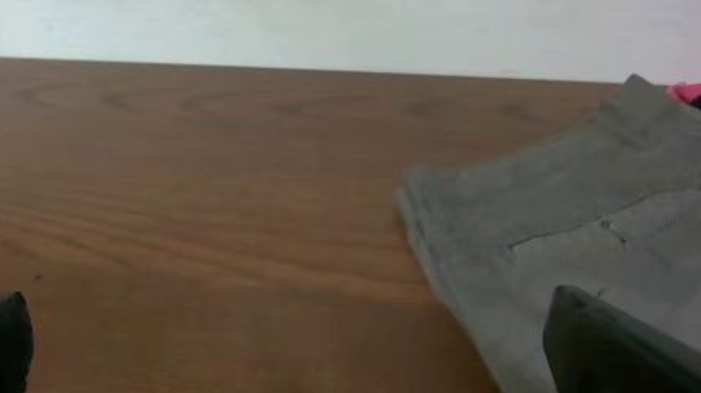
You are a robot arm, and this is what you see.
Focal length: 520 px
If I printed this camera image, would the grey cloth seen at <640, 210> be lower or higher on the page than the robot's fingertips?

The grey cloth seen at <640, 210> is higher in the camera image.

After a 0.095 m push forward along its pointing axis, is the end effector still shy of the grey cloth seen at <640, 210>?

Yes

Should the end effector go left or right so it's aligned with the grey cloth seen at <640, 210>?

Right, that's it.

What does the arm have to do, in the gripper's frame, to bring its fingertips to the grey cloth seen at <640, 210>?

You'd move 0.237 m to the right, 0.115 m down and 0.226 m forward.

